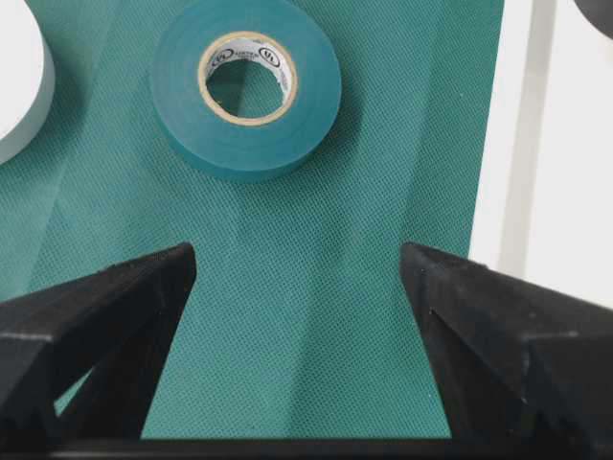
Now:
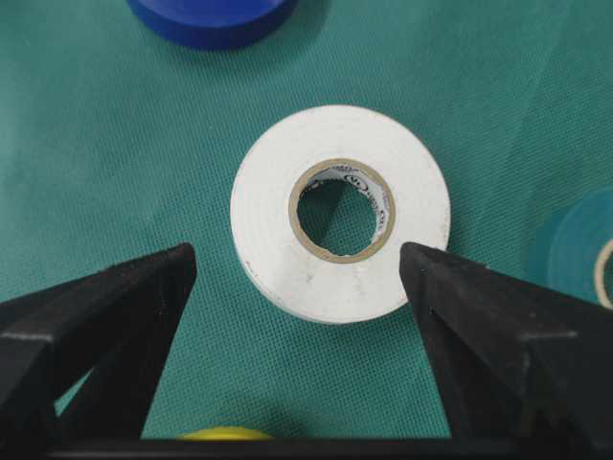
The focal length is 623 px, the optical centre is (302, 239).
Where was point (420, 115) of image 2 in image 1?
out of view
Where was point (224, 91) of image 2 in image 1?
out of view
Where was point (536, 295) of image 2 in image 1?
on the gripper
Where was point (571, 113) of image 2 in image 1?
out of view
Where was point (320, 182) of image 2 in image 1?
out of view
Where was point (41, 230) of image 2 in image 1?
out of view
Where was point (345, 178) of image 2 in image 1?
out of view
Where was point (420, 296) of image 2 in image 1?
on the gripper
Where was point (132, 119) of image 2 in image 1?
out of view
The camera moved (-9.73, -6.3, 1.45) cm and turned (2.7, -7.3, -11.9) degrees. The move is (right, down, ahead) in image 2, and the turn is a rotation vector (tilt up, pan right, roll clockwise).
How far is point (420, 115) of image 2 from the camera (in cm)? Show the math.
Match in image 1: out of view, so can't triangulate
Depth by eye ≈ 23.9 cm
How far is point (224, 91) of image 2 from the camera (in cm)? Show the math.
Match in image 1: out of view, so can't triangulate
Depth by eye ≈ 23.3 cm
